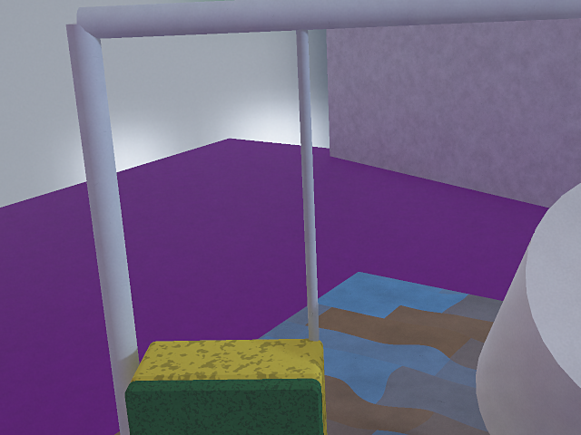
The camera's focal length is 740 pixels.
- The surface at x=44, y=392: more than 50 inches from the lens or not?
- yes
- How far is the surface at x=125, y=346 from me, looking through this camera in inches? Roughly is fine.
- 10 inches
- Compute the norm of the vector from the surface at x=44, y=392 to the surface at x=125, y=346. [inches] Roughly is fine.
- 94 inches
- How much extra depth does the surface at x=300, y=193 have over the surface at x=386, y=384 in inches? Roughly is fine.
- 156 inches
